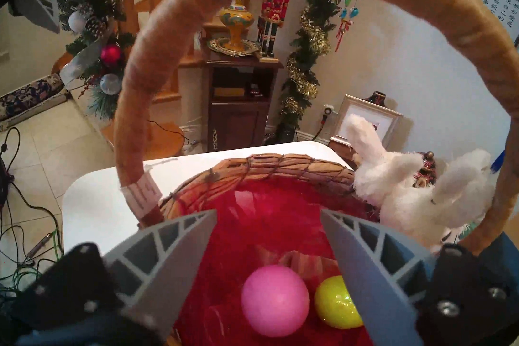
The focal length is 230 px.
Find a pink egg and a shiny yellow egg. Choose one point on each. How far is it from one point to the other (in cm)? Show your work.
Pink egg: pixel (274, 294), depth ≈ 11.6 cm
Shiny yellow egg: pixel (336, 308), depth ≈ 13.2 cm
Gap across the image ≈ 4.4 cm
Depth gap = 13.2 - 11.6 = 1.6 cm
Total distance = √(gap across the image² + depth gap²) = √(4.4² + 1.6²) = 4.7 cm
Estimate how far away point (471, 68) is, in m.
0.926
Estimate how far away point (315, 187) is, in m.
0.239
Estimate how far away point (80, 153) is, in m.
1.276
